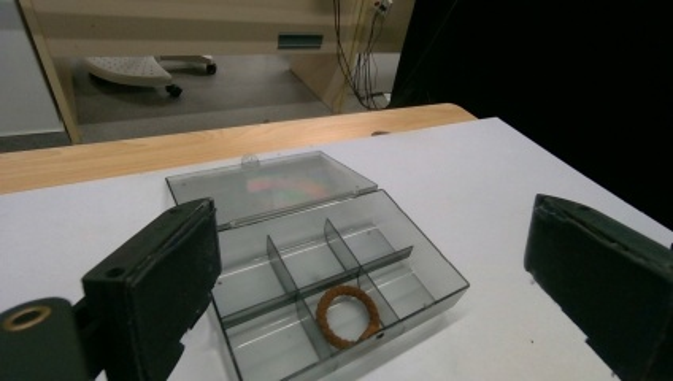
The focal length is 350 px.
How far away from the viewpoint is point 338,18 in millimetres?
1534

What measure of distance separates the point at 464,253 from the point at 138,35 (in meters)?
1.34

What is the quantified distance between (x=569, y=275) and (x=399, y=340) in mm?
217

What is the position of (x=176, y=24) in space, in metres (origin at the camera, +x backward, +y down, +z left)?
(-1.244, -0.604, 0.581)

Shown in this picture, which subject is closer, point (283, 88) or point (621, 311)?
point (621, 311)

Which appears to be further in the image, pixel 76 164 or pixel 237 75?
pixel 237 75

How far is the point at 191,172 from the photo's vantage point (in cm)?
37.1

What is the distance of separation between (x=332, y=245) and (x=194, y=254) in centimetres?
24.8

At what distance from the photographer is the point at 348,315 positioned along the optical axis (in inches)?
10.93

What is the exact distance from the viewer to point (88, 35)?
1.14 meters

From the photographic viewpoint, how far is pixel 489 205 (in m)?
0.43

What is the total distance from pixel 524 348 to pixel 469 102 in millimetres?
1109

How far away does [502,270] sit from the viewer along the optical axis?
0.35 m

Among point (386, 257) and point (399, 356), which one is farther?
point (386, 257)

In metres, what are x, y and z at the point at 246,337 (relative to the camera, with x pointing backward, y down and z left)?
(-0.250, 0.107, 0.065)

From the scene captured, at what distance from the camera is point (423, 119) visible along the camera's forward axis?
62.3 centimetres

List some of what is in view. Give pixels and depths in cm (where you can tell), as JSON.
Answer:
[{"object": "ring", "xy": [346, 315]}, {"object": "box", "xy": [262, 269], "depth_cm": 29.6}]

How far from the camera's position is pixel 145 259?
0.06 meters
